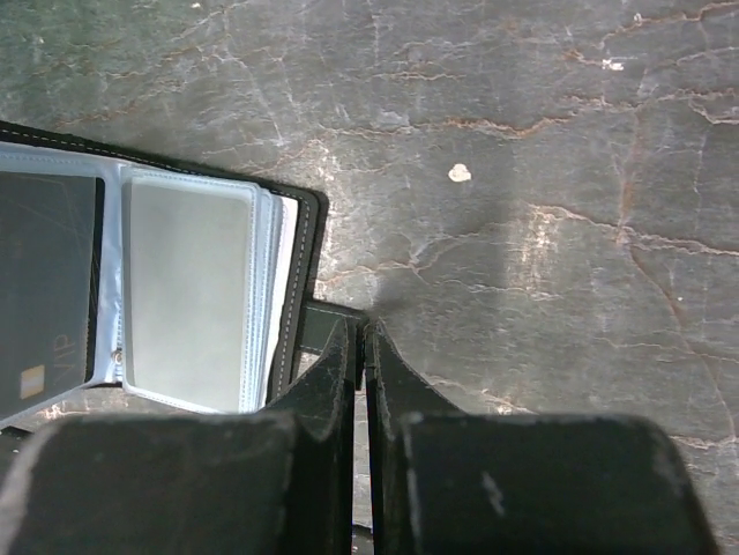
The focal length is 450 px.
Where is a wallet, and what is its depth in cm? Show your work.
Location: (157, 274)
Endpoints: (177, 161), (177, 406)
Apparent size = 406 - 161 = 245 px
Actual size: about 10.1 cm
Depth = focal length * actual size / apparent size = 450 * 10.1 / 245 = 18.6 cm
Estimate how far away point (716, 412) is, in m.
0.152
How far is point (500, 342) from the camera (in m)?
0.163
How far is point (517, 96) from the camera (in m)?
0.146
